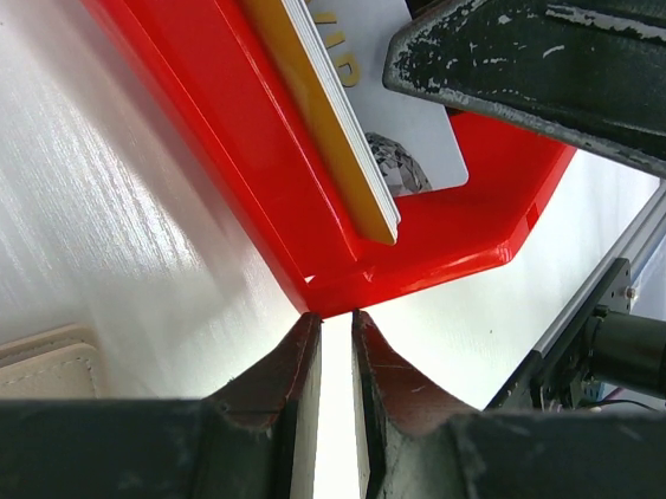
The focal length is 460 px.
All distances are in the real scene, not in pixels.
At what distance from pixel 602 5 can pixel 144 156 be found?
0.394ft

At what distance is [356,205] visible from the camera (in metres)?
0.127

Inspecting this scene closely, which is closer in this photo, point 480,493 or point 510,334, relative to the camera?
point 480,493

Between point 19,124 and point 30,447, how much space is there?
0.110m

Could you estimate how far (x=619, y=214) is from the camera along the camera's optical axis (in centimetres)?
45.1

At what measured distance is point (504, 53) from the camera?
10.5cm

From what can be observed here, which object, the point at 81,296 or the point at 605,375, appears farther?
the point at 605,375

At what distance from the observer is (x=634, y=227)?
0.492m

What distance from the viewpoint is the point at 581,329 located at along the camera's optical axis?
38.3 centimetres

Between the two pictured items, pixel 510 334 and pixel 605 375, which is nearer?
pixel 510 334

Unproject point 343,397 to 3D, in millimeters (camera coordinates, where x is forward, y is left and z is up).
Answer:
(209, -5, -68)

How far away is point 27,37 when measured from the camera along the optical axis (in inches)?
4.47

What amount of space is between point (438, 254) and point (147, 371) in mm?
97

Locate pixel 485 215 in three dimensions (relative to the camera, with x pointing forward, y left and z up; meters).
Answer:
(0.140, -0.046, 0.010)

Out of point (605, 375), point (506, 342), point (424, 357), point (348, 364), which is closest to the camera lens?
point (348, 364)

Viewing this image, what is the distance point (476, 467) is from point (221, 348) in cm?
14.2

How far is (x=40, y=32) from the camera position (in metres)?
0.115

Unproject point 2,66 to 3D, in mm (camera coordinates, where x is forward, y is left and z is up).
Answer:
(111, 79, 44)

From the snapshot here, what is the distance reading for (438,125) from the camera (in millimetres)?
143

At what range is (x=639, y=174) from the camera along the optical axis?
0.477 metres

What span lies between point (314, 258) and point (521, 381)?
0.263 m

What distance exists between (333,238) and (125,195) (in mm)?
61

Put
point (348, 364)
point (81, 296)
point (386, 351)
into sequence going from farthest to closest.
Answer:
point (348, 364)
point (81, 296)
point (386, 351)
